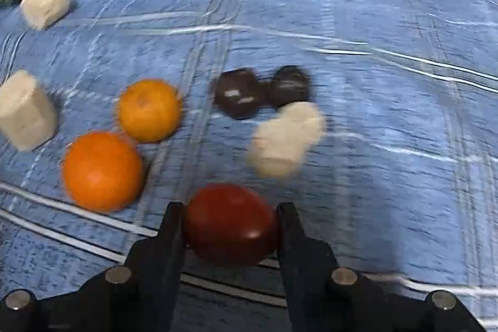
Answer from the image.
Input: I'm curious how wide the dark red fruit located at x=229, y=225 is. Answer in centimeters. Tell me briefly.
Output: The real width of the dark red fruit located at x=229, y=225 is roughly 2.9cm.
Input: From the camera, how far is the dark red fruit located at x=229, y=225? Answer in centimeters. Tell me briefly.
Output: The distance from the camera to the dark red fruit located at x=229, y=225 is 10.2cm.
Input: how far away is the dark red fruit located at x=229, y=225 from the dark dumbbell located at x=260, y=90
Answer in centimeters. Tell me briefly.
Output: Straight-line distance, the dark dumbbell located at x=260, y=90 to the dark red fruit located at x=229, y=225: 8.2cm.
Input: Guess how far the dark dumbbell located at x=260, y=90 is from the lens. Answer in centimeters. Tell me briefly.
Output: Along the camera's viewing axis, the dark dumbbell located at x=260, y=90 is 16.6cm out.
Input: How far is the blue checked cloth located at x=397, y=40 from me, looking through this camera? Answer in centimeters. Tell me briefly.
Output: Measured from the camera, the blue checked cloth located at x=397, y=40 is 21.5cm away.
